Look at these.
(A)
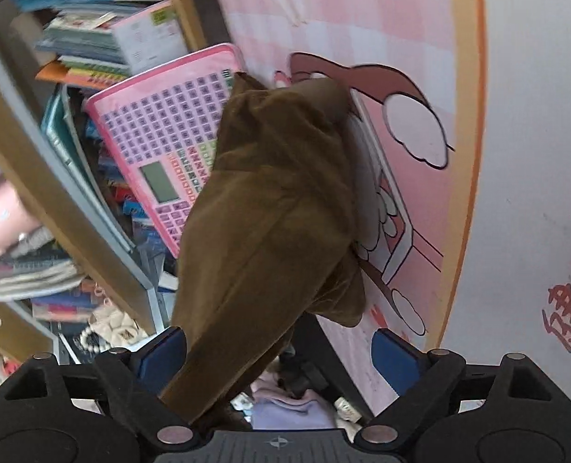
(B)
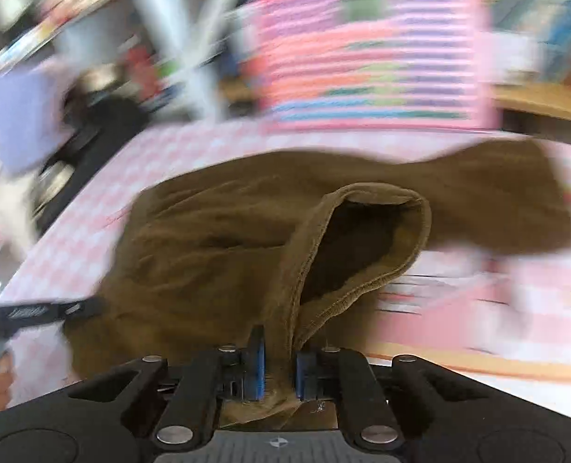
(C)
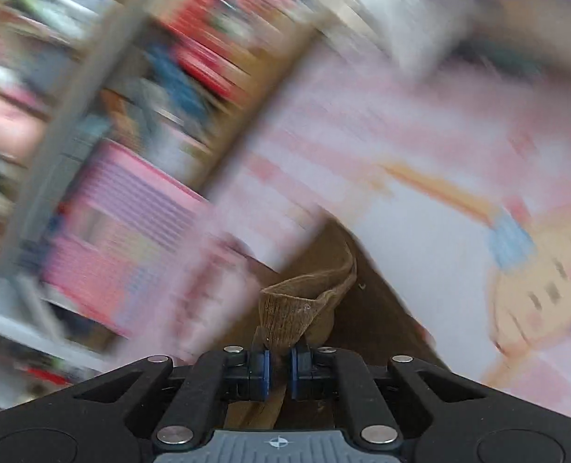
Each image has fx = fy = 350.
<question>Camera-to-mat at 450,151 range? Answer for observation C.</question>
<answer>Around 24.5 cm.</answer>
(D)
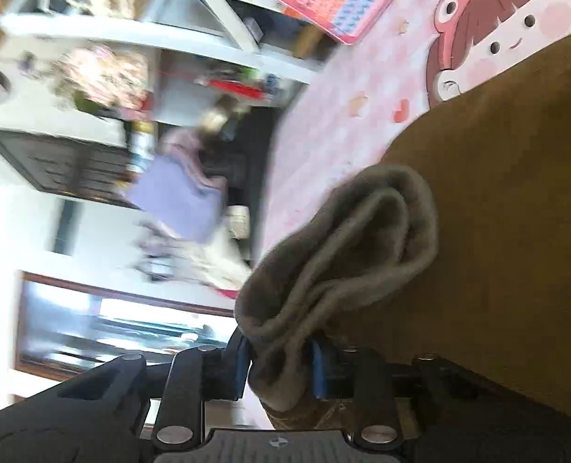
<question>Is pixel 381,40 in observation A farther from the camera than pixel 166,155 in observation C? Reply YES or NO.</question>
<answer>NO.</answer>
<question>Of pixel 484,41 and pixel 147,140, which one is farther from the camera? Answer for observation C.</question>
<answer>Pixel 147,140.</answer>
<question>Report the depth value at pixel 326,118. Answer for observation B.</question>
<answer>Around 45.3 cm.</answer>
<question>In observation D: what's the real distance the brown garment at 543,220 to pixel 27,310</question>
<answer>Around 313.1 cm.</answer>
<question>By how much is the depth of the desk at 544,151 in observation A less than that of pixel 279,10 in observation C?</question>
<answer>47.1 cm.</answer>
